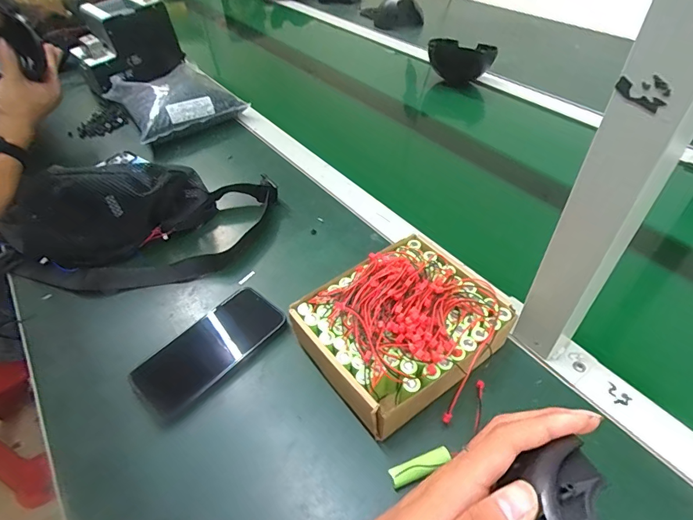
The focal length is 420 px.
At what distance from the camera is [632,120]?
0.239 m

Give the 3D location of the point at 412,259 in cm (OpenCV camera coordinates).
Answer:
(6.6, -0.1, 41.5)

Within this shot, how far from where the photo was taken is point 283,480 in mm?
331

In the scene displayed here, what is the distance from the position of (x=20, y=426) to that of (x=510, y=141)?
147.9cm

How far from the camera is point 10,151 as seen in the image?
0.610 meters

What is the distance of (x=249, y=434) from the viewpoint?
358 mm

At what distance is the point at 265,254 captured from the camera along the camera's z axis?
50.8 centimetres

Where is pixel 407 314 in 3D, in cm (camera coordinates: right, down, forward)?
(5.1, 4.5, 34.8)

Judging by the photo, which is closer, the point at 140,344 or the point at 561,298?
the point at 561,298

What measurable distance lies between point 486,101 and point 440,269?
591 mm

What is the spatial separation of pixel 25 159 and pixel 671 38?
2.563ft

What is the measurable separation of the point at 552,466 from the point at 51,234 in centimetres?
56.5

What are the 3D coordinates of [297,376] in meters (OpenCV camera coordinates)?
(-0.046, 0.110, 0.394)

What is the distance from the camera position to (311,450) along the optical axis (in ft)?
1.143

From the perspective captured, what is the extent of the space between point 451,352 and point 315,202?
306mm

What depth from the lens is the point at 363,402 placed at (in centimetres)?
32.0

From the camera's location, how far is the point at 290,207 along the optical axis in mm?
558

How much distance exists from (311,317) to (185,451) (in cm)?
15.5

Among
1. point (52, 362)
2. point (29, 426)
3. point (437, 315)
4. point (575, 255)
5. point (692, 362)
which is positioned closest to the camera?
point (575, 255)

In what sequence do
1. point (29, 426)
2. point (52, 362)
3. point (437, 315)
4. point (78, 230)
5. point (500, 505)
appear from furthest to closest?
point (29, 426) > point (78, 230) > point (52, 362) > point (437, 315) > point (500, 505)

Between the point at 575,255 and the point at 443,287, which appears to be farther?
the point at 443,287

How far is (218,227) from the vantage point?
0.553 m
